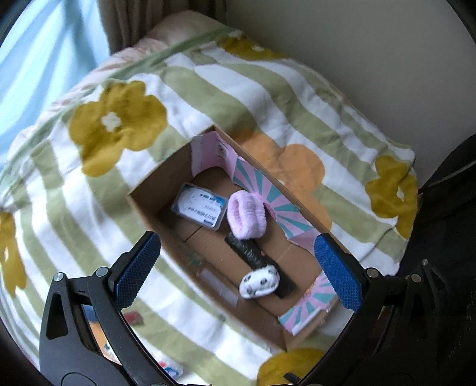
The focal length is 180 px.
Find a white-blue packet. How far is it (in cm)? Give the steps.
Location: (199, 209)
Endpoints: (177, 195), (224, 216)
Apparent size = √((224 - 177)² + (216 - 195)²) = 51 px
True size ≈ 8.0 cm
Distance from the camera = focal length × true size / apparent size = 180 × 8.0 / 51 = 28.2 cm
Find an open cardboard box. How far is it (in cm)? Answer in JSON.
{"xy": [149, 193], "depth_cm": 23.9}
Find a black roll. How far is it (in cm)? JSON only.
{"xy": [256, 255], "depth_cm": 25.9}
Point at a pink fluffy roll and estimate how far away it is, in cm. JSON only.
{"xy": [247, 218], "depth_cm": 26.3}
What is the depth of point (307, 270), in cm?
26.9
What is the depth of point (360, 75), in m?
0.401
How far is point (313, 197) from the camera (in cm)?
32.5
